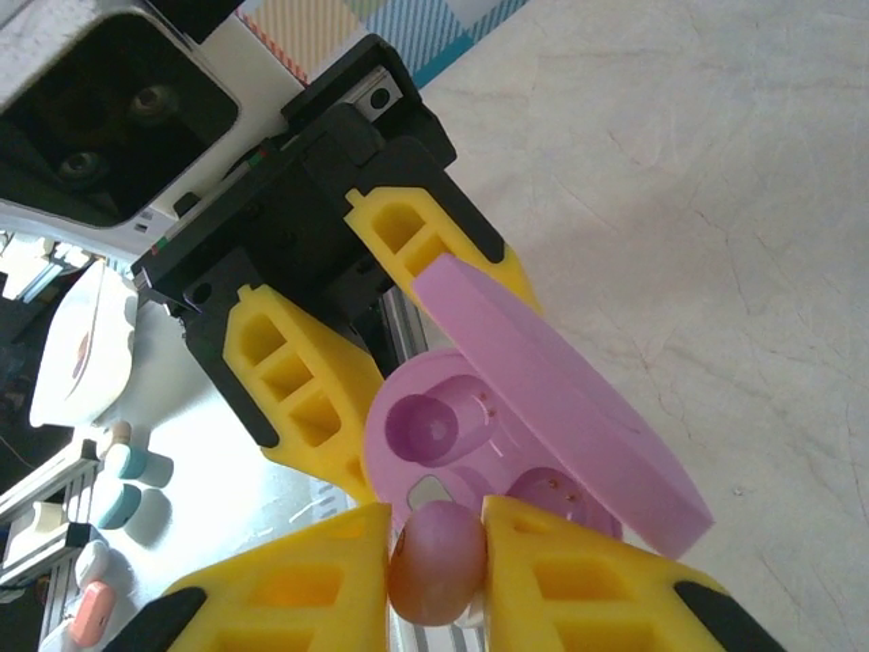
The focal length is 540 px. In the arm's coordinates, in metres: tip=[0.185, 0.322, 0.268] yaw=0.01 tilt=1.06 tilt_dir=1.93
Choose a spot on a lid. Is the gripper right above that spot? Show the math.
Lid: pixel (584, 421)
Spot straight below the gripper: (436, 529)
Gap right in the image ~ 0.033 m
Gap up in the image ~ 0.009 m
Image right, in the arm's axes = (cos(yaw), sin(yaw)) = (cos(0.01), sin(0.01)) = (1.000, 0.010)
Image up, in the arm's axes = (-sin(yaw), cos(yaw)) = (-0.010, 1.000)
Move = gap right * image right + gap up * image up = 0.033 * (1.000, 0.010) + 0.009 * (-0.010, 1.000) = (0.033, 0.009) m
Goal = tip + move = (0.185, 0.322) + (0.033, 0.009) = (0.218, 0.331) m
Length of the move = sqrt(0.033**2 + 0.009**2) = 0.034 m
Lined up (within 0.02 m)? 0.034 >= 0.02, so no
